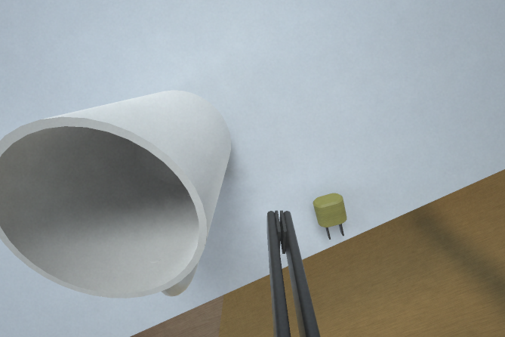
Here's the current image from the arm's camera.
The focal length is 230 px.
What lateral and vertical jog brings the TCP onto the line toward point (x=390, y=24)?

right 3.3 in / up 3.6 in

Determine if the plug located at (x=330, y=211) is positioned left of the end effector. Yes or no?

no

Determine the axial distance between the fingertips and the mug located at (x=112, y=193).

1.8 in

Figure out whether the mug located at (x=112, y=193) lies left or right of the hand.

left

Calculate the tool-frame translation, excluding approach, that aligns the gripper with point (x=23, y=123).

left 7.6 in / up 0.9 in

